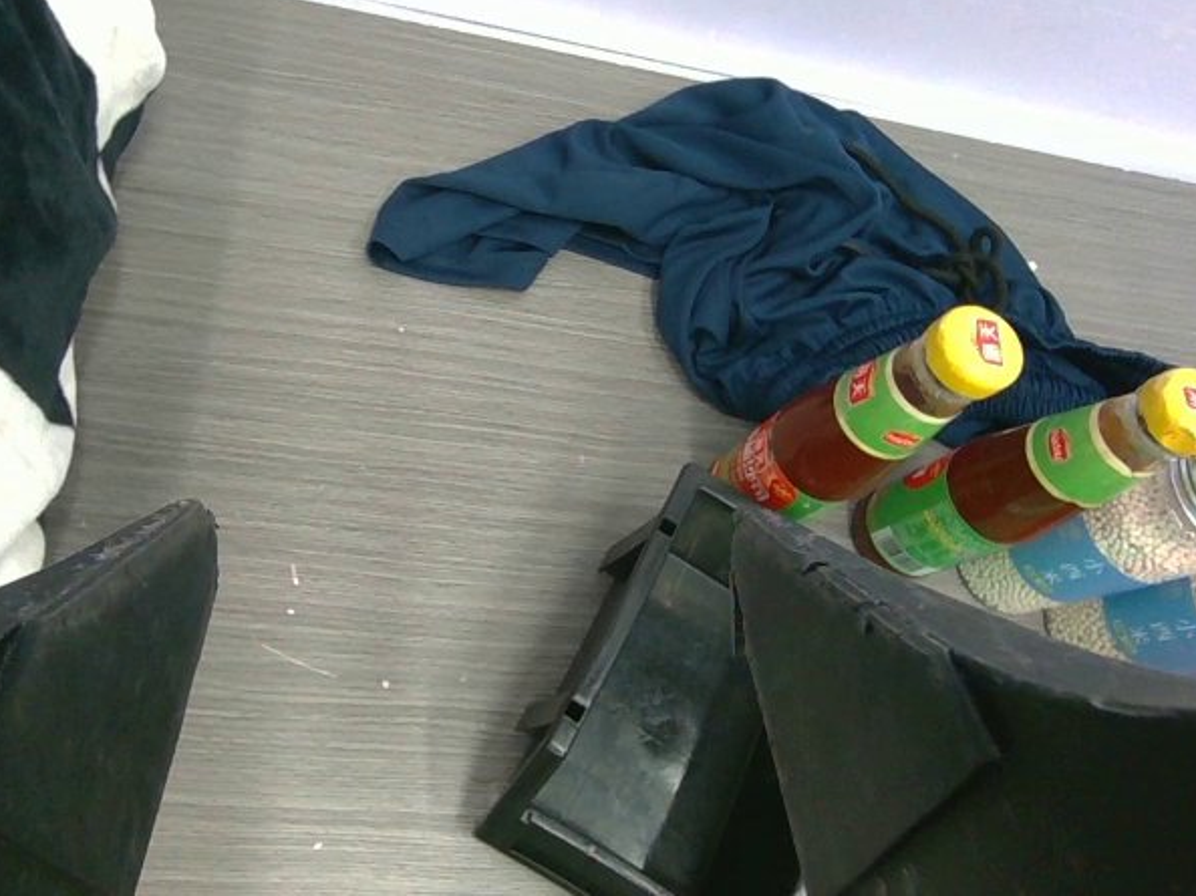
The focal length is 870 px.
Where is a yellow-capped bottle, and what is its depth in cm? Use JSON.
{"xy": [834, 441], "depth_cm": 36.5}
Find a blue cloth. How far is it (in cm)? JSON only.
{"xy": [739, 192], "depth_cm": 51.5}
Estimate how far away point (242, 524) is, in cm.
42.0
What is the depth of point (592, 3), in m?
0.57
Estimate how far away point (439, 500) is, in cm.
44.4
